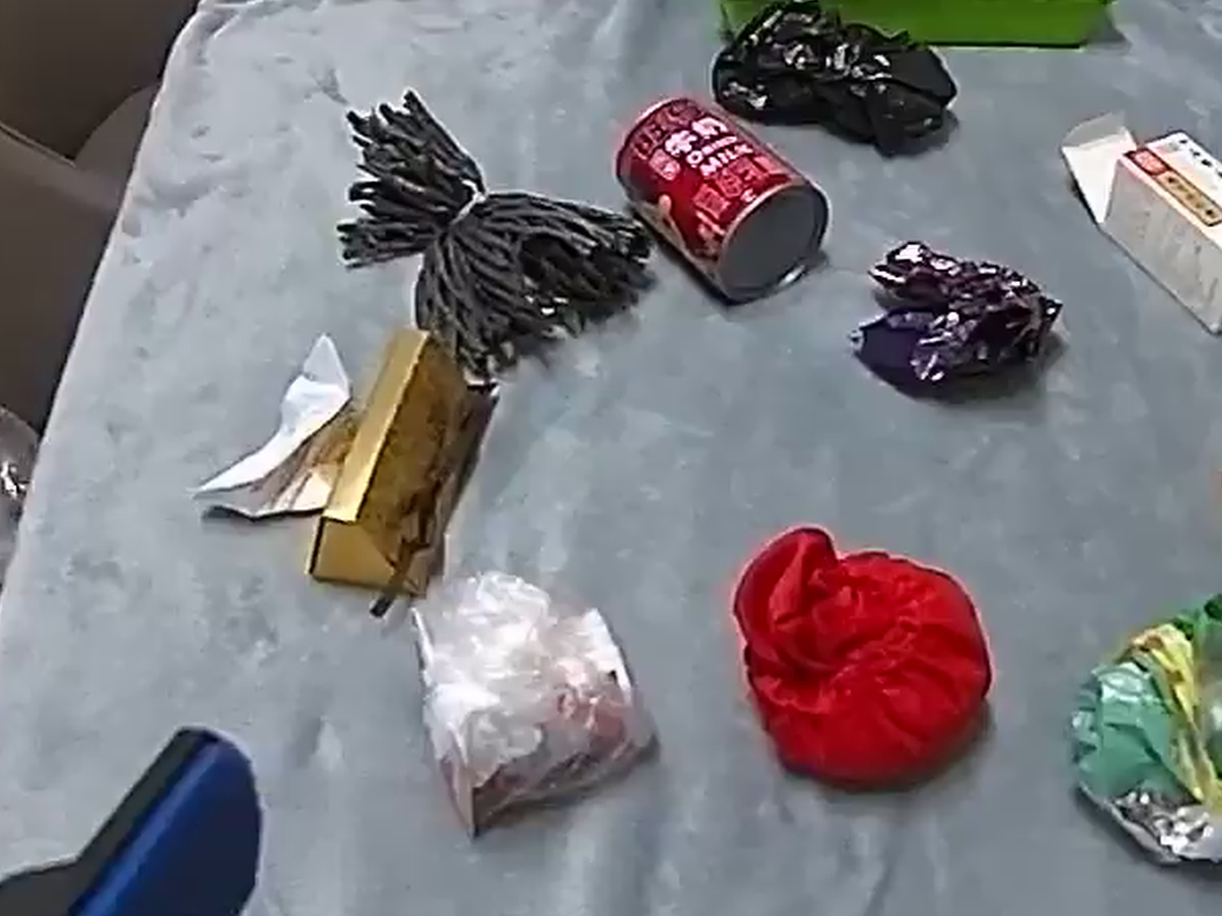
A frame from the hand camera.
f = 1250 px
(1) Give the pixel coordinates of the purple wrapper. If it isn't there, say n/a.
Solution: 953,323
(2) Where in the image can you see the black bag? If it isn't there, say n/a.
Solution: 831,78
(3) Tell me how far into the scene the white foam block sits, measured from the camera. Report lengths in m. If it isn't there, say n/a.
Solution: n/a
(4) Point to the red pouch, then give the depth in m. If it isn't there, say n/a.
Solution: 861,670, 0.385 m
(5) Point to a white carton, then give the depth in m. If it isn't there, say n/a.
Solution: 1184,221, 0.552 m
